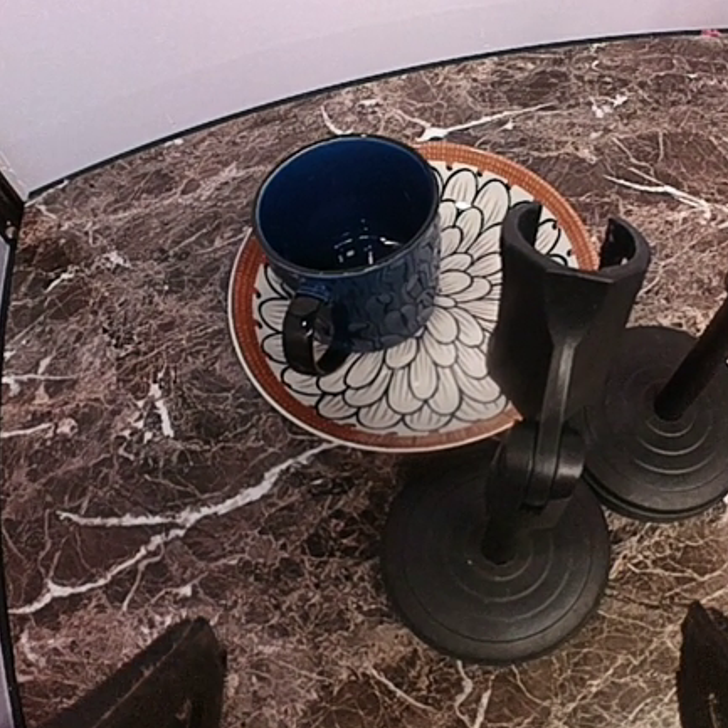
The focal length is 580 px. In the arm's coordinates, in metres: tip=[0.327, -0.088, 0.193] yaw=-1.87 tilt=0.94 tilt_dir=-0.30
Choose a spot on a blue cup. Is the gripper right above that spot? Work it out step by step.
Blue cup: at (347, 211)
Going straight down, the gripper lands at: (450, 651)
Offset right in the image ≈ -0.053 m
Offset up in the image ≈ 0.218 m
Image right, in the arm's axes = (cos(yaw), sin(yaw)) = (cos(-1.87), sin(-1.87)) = (-0.295, -0.956)
Image up, in the arm's axes = (-sin(yaw), cos(yaw)) = (0.956, -0.295)
Move = offset right × image right + offset up × image up = -0.053 × (-0.295, -0.956) + 0.218 × (0.956, -0.295) = (0.224, -0.014) m
Goal = tip + move = (0.327, -0.088) + (0.224, -0.014) = (0.551, -0.102) m
Distance to move = √(0.224² + (-0.014)²) = 0.224 m
Lined up (within 0.02 m)? 0.224 ≥ 0.02, so no
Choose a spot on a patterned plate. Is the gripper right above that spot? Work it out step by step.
Patterned plate: at (422, 395)
Going straight down, the gripper lands at: (450, 651)
Offset right in the image ≈ -0.013 m
Offset up in the image ≈ 0.131 m
Image right, in the arm's axes = (cos(yaw), sin(yaw)) = (cos(-1.87), sin(-1.87)) = (-0.295, -0.956)
Image up, in the arm's axes = (-sin(yaw), cos(yaw)) = (0.956, -0.295)
Move = offset right × image right + offset up × image up = -0.013 × (-0.295, -0.956) + 0.131 × (0.956, -0.295) = (0.129, -0.026) m
Goal = tip + move = (0.327, -0.088) + (0.129, -0.026) = (0.456, -0.114) m
Distance to move = √(0.129² + (-0.026)²) = 0.132 m
Lined up (within 0.02 m)? 0.132 ≥ 0.02, so no
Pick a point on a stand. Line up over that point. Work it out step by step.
Stand: at (669, 431)
Going straight down, the gripper lands at: (450, 651)
Offset right in the image ≈ 0.115 m
Offset up in the image ≈ 0.102 m
Image right, in the arm's axes = (cos(yaw), sin(yaw)) = (cos(-1.87), sin(-1.87)) = (-0.295, -0.956)
Image up, in the arm's axes = (-sin(yaw), cos(yaw)) = (0.956, -0.295)
Move = offset right × image right + offset up × image up = 0.115 × (-0.295, -0.956) + 0.102 × (0.956, -0.295) = (0.064, -0.140) m
Goal = tip + move = (0.327, -0.088) + (0.064, -0.140) = (0.391, -0.228) m
Distance to move = √(0.064² + (-0.140)²) = 0.154 m
Lined up before the move (within 0.02 m)? 0.154 ≥ 0.02, so no
